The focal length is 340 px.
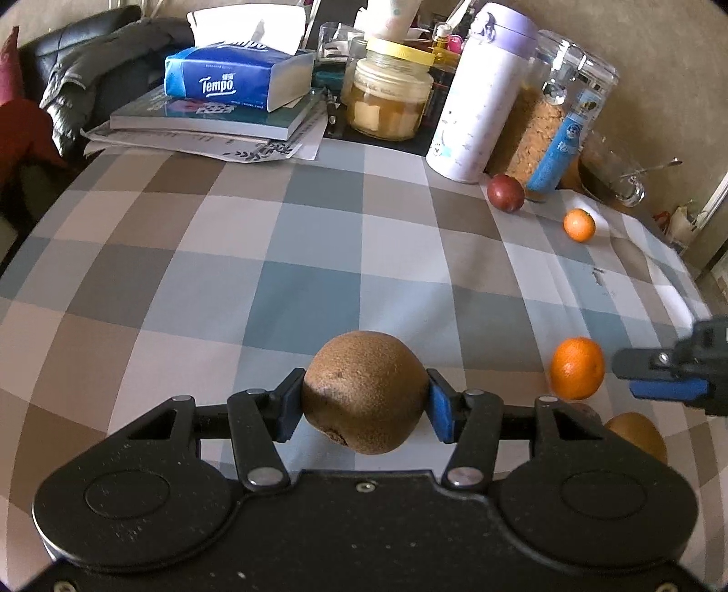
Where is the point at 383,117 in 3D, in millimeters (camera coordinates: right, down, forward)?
(17, -194, 333)

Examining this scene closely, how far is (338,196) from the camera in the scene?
0.274 meters

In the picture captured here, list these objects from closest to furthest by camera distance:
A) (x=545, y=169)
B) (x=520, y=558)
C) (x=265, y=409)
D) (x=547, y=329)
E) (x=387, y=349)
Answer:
(x=520, y=558) → (x=265, y=409) → (x=387, y=349) → (x=547, y=329) → (x=545, y=169)

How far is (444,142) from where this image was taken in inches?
12.39

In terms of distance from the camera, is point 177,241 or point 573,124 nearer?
point 177,241

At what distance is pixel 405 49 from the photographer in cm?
28.2

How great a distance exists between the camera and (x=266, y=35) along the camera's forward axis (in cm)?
29.2

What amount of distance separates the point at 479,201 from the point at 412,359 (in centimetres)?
24.2

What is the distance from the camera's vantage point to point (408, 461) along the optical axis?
0.154 m

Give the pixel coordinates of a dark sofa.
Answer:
(47, 61)

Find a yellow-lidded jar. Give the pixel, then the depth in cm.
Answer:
(391, 95), 31.4 cm

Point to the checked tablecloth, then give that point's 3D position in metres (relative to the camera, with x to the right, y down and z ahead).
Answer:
[227, 273], at (-0.089, -0.015, 0.202)

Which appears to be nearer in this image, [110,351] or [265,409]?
[265,409]

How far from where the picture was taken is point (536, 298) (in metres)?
0.249

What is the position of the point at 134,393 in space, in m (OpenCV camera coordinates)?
(-0.121, 0.050, 0.141)

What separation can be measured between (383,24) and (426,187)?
23.3 cm

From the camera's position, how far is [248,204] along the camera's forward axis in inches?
9.69

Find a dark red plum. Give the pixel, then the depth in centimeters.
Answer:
(505, 192), 29.9 centimeters

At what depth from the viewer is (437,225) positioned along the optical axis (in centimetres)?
27.7

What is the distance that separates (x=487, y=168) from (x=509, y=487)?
0.374 m

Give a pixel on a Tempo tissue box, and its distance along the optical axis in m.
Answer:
(237, 77), 0.287 m

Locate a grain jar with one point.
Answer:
(546, 119)

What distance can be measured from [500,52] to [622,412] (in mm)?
316
